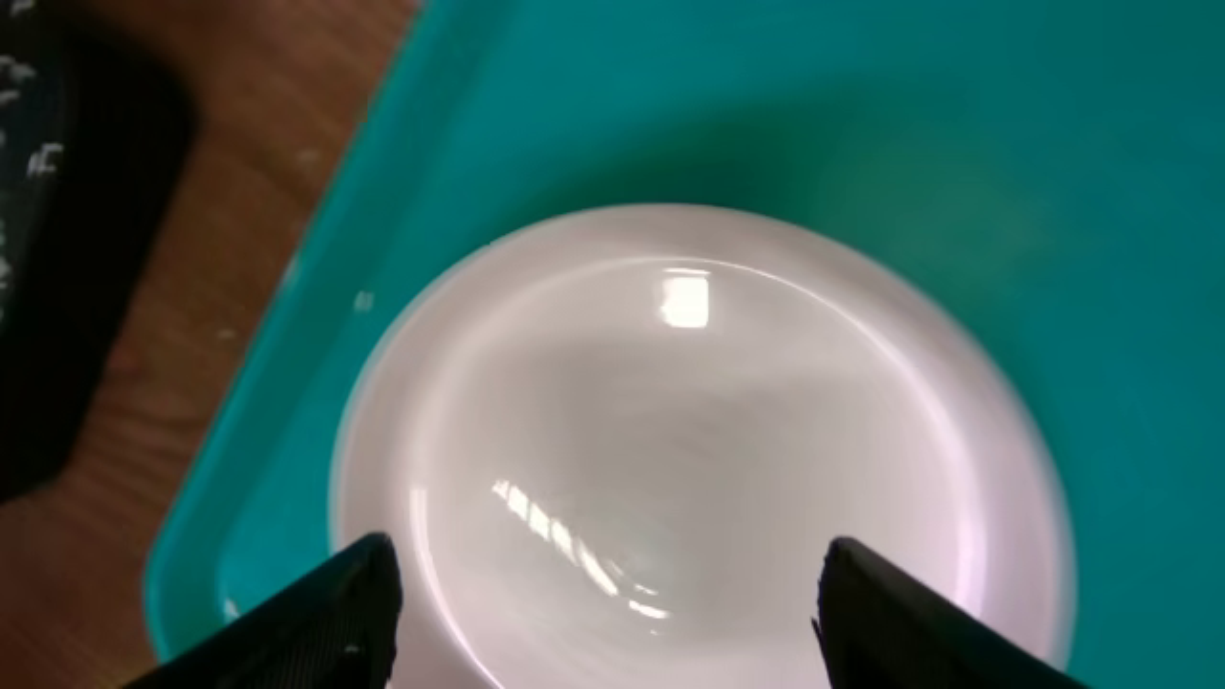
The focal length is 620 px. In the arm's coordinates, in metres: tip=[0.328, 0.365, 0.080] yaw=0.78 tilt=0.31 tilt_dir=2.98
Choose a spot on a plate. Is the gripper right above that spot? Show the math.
Plate: at (670, 399)
Where the gripper would land: (660, 418)
Offset right in the picture: about 0.003 m
Offset up in the picture: about 0.006 m
Picture right, in the arm's axes = (cos(yaw), sin(yaw)) = (cos(0.78), sin(0.78)) = (0.711, 0.703)
Picture up, in the arm's axes = (-sin(yaw), cos(yaw)) = (-0.703, 0.711)
Move = offset right * picture right + offset up * picture up = 0.003 * (0.711, 0.703) + 0.006 * (-0.703, 0.711) = (-0.002, 0.006) m
New position = tip + move = (0.328, 0.365) + (-0.002, 0.006) = (0.326, 0.371) m
Distance to move = sqrt((-0.002)^2 + 0.006^2) = 0.006 m
Lined up (within 0.02 m)? 0.006 < 0.02, so yes
